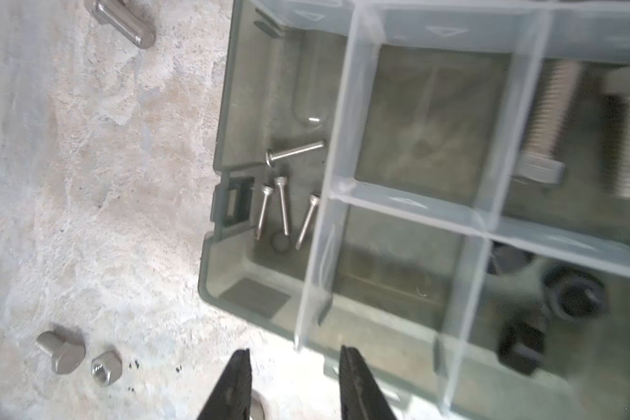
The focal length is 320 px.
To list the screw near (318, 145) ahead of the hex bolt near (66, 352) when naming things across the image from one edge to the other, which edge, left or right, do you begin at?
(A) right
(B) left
(A)
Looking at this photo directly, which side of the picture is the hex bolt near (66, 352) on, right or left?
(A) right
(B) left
(B)
